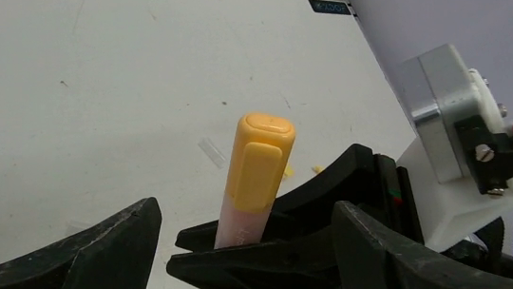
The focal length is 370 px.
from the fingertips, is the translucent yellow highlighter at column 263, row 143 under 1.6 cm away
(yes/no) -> No.
